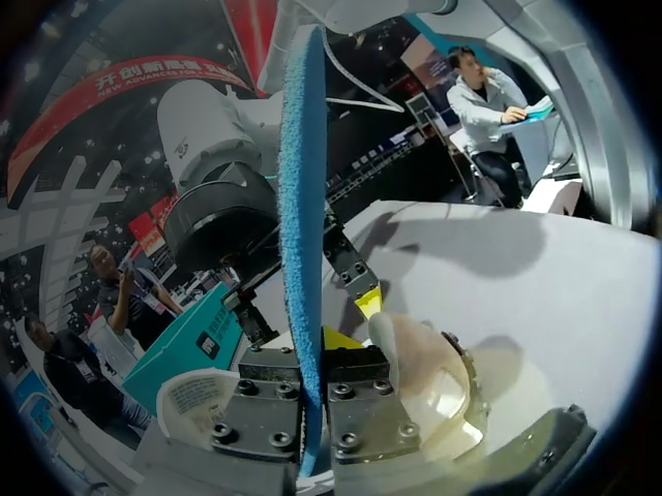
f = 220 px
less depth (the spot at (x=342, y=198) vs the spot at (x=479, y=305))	the spot at (x=479, y=305)
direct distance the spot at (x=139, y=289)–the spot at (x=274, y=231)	1.36 meters
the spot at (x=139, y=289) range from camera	0.95 meters
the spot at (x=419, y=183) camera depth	2.35 meters
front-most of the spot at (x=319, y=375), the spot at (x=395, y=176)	the spot at (x=319, y=375)
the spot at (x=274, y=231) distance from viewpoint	0.17 meters
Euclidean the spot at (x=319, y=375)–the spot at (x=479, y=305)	0.20 meters
